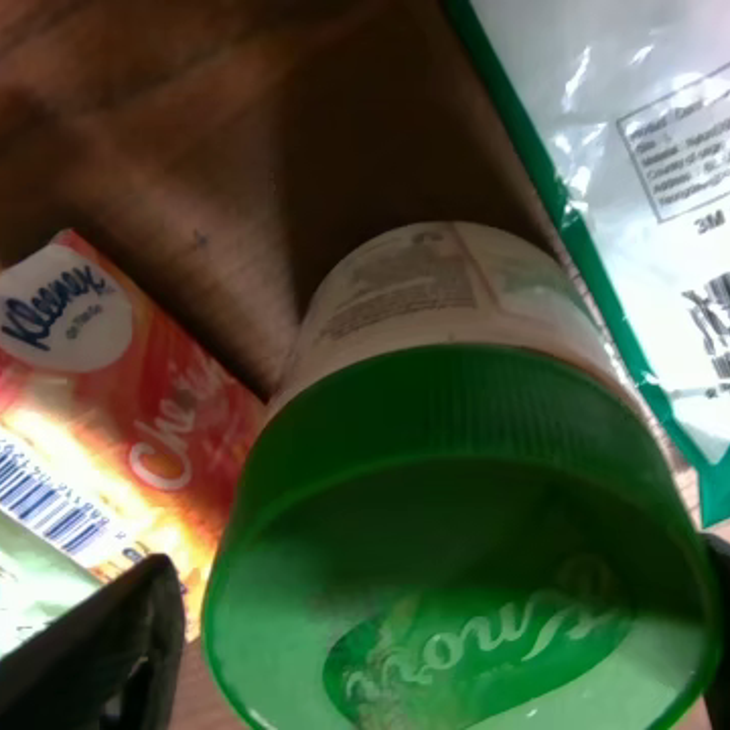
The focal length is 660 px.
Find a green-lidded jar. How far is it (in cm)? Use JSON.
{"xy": [461, 576], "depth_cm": 7.6}
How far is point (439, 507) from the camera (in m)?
0.072
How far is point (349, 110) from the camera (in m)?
0.130
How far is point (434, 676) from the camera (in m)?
0.084
